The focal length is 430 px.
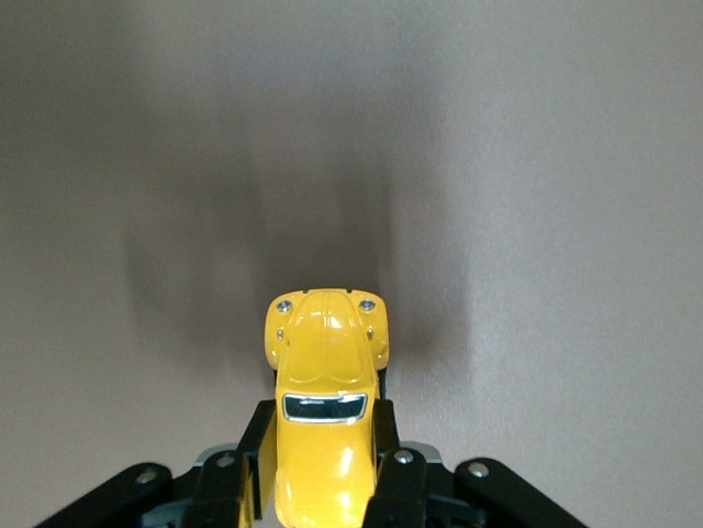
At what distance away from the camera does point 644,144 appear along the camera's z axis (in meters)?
0.159

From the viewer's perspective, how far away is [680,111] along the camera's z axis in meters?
0.157

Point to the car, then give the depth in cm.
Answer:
(325, 413), 13.4 cm

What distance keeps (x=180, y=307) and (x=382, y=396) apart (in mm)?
93

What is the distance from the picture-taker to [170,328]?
180 mm

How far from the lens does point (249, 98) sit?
167 millimetres

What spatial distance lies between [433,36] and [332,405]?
13.8cm

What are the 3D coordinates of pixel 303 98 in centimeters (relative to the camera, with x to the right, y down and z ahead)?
(-2.0, -6.5, 16.5)

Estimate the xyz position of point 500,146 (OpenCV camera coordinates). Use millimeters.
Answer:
(56, -46, 163)

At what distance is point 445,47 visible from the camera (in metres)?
0.160

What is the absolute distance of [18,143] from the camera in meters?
0.176

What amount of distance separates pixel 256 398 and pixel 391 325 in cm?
6.6

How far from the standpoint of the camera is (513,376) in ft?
0.565

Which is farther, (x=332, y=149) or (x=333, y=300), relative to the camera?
(x=332, y=149)

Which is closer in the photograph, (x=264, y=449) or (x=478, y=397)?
(x=264, y=449)

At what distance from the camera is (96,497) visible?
0.100m

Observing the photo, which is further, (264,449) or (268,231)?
(268,231)

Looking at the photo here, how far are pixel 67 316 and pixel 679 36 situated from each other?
0.266 metres
